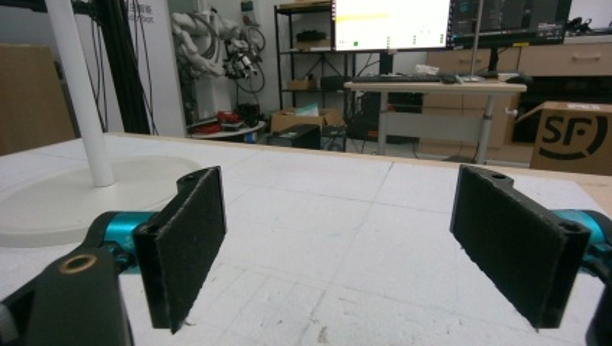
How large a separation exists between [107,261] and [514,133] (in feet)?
8.74

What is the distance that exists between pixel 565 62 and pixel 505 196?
271.1 centimetres

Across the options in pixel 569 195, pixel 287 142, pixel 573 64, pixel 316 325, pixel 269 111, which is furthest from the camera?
pixel 269 111

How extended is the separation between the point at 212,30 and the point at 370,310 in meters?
3.41

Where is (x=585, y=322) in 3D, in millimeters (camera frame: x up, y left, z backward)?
(-81, -152, -170)

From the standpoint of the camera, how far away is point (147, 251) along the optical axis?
6.4 centimetres

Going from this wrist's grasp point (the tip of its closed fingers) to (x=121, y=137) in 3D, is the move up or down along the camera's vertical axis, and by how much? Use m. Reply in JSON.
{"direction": "up", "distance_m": 0.076}

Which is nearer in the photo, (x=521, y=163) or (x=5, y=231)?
(x=5, y=231)

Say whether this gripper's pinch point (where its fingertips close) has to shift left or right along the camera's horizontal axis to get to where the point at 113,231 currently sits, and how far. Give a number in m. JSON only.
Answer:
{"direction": "left", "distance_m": 0.056}

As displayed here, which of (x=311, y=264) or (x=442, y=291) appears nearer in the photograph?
(x=442, y=291)

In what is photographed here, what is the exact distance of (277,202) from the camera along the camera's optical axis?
0.32 meters

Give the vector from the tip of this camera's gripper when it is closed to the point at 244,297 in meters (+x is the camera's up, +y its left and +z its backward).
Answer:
(-0.071, 0.047, -0.082)

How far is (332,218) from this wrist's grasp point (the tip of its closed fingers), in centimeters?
17.9

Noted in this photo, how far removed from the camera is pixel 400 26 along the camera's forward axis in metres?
1.66

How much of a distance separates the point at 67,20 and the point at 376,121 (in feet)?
8.59

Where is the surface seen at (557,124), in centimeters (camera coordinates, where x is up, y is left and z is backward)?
(21.1, -110.2, -136.2)

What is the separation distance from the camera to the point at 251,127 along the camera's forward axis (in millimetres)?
3296

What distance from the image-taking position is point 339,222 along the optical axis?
0.28m

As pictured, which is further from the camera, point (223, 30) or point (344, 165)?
point (223, 30)

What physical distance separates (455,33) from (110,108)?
1887 mm

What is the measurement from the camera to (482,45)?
1.61 metres

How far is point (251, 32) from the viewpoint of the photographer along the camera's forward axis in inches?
137.49

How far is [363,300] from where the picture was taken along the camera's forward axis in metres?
0.19

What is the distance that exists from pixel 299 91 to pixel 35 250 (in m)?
3.26

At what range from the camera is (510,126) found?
217.7cm

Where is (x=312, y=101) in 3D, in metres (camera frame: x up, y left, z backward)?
(0.812, -0.071, -3.583)

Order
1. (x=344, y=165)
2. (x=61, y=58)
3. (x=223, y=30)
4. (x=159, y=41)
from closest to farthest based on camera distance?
(x=61, y=58) < (x=344, y=165) < (x=159, y=41) < (x=223, y=30)
